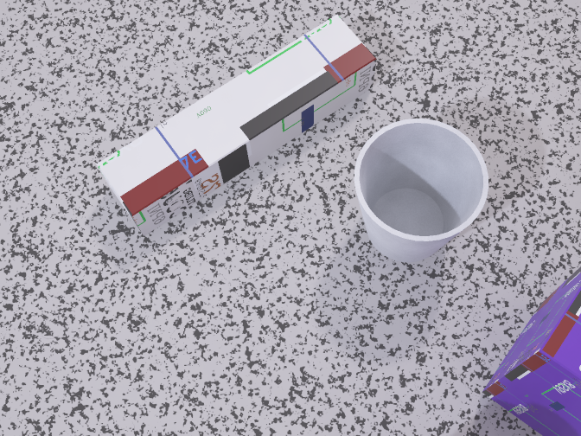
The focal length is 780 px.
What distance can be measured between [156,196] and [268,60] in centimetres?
12.0

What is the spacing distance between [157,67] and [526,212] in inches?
11.09

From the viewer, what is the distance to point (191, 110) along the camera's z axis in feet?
1.679

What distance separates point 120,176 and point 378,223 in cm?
17.0

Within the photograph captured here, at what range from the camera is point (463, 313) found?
19.58 inches

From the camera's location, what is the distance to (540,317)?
1.459 ft

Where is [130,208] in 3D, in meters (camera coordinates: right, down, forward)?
(-0.100, -0.006, 0.488)

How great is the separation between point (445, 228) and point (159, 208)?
18.7 cm

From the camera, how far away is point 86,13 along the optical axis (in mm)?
587

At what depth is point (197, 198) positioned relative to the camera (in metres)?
0.526

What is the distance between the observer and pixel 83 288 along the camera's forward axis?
0.510 m

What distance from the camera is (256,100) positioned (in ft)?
1.684

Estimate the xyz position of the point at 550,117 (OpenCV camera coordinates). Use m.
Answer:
(0.184, -0.071, 0.546)

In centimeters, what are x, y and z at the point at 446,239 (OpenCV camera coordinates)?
(8.9, 1.2, 44.3)

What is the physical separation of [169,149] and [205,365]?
0.459ft

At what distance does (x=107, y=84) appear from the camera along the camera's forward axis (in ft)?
1.852

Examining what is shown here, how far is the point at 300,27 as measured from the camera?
578 millimetres
